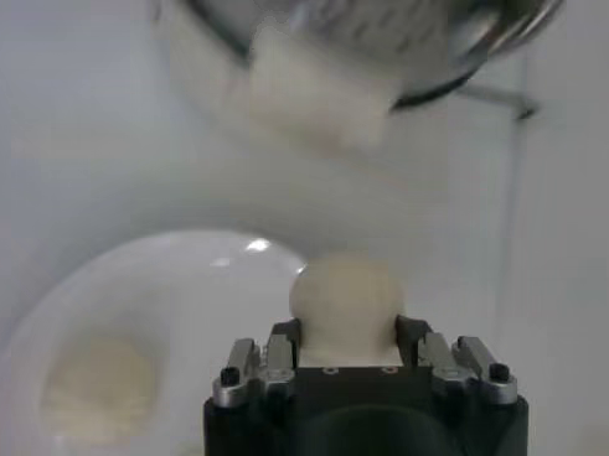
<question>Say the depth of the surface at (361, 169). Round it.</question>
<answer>about 44 cm</answer>
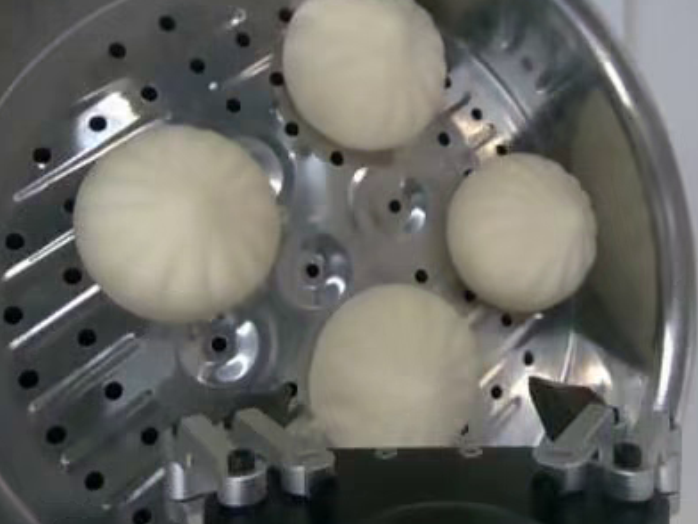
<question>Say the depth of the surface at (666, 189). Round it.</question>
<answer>about 25 cm</answer>
